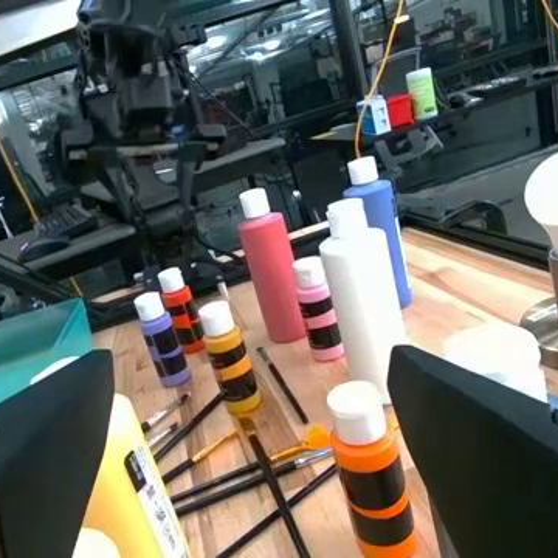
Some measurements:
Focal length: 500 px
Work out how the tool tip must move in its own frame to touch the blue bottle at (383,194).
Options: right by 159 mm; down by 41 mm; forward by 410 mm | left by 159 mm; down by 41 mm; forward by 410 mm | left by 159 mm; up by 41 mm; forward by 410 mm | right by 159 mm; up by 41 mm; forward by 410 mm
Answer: right by 159 mm; down by 41 mm; forward by 410 mm
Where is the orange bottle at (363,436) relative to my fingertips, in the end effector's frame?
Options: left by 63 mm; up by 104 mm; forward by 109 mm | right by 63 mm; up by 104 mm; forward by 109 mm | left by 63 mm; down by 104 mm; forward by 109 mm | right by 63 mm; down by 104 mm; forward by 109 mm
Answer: right by 63 mm; down by 104 mm; forward by 109 mm
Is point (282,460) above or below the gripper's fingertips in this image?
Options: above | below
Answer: below
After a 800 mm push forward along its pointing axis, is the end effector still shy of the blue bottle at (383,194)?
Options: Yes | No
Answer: No
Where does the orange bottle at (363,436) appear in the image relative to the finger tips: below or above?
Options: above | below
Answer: below
